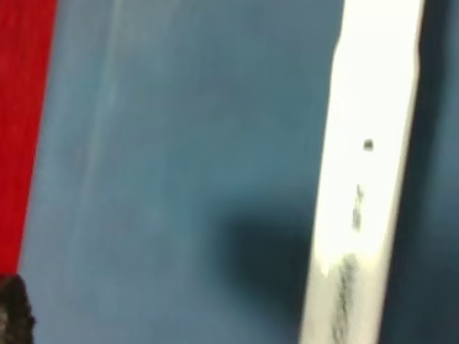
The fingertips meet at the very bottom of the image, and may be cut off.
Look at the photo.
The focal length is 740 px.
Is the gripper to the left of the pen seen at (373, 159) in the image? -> yes
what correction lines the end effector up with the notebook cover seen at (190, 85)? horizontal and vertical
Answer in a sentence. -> That's 0.024 m left and 0.024 m up.
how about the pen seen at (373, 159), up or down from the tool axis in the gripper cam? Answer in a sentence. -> Head up to aim at the pen seen at (373, 159).
